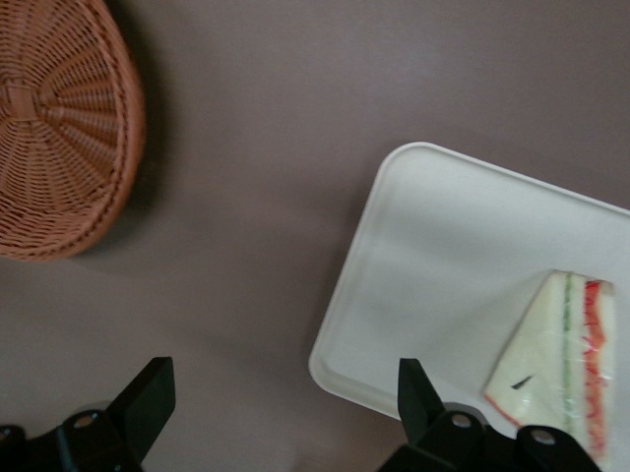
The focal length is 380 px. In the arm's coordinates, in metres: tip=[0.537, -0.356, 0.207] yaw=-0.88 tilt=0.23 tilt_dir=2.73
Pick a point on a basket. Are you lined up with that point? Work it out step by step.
Basket: pixel (59, 127)
Spot straight below the gripper: (347, 239)
Gap right in the picture ≈ -0.279 m
Gap up in the picture ≈ 0.106 m
Picture right, in the arm's axes = (cos(yaw), sin(yaw)) = (cos(-0.88), sin(-0.88)) = (0.637, -0.771)
Picture up, in the arm's axes = (-sin(yaw), cos(yaw)) = (0.771, 0.637)
Move = gap right × picture right + gap up × picture up = -0.279 × (0.637, -0.771) + 0.106 × (0.771, 0.637) = (-0.096, 0.283) m
Goal = tip + move = (0.537, -0.356) + (-0.096, 0.283) = (0.441, -0.073) m
Distance to move = √((-0.096)² + 0.283²) = 0.299 m
Lined up (within 0.02 m)? 0.299 ≥ 0.02, so no
